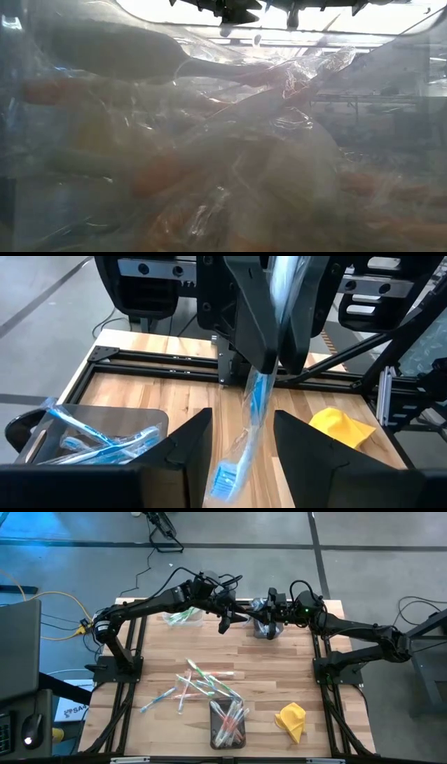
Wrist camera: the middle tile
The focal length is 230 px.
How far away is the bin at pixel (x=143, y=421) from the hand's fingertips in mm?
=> Something like 337 millimeters.
